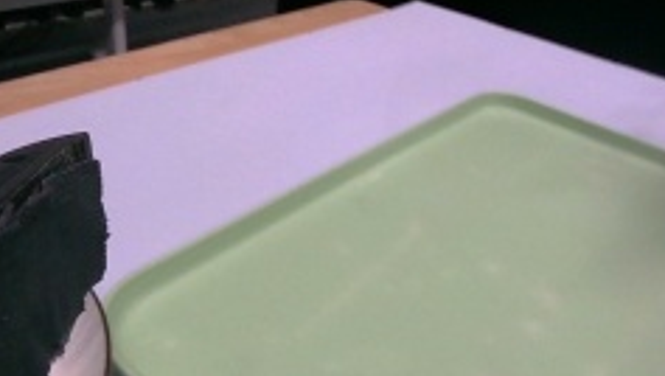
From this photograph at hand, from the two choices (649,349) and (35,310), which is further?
(649,349)

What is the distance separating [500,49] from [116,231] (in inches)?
17.49

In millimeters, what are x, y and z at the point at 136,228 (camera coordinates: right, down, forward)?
(-104, 21, 329)

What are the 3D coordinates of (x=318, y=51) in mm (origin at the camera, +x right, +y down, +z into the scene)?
(-13, -129, 569)

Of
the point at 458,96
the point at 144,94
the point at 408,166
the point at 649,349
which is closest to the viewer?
the point at 649,349

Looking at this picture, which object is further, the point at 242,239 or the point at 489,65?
the point at 489,65

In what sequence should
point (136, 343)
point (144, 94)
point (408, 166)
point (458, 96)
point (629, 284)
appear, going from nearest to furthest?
point (136, 343)
point (629, 284)
point (408, 166)
point (144, 94)
point (458, 96)

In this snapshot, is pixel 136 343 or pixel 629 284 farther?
pixel 629 284

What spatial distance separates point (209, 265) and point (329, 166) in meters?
0.12

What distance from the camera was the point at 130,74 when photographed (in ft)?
1.73

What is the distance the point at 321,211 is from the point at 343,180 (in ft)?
0.11

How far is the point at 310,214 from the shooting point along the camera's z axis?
0.35m

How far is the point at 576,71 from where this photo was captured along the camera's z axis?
58.5cm

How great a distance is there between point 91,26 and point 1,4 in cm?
54.8

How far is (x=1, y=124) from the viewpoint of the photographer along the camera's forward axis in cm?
40.4

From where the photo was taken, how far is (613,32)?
3.240 feet

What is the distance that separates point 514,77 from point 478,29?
13.1 centimetres

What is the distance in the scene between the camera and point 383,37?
2.019ft

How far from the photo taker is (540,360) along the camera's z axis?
0.905ft

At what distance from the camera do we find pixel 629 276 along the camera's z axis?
330mm

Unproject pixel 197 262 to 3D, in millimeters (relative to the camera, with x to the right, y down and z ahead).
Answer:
(-66, 36, 303)

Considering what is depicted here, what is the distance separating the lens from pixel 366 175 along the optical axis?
38.7 cm
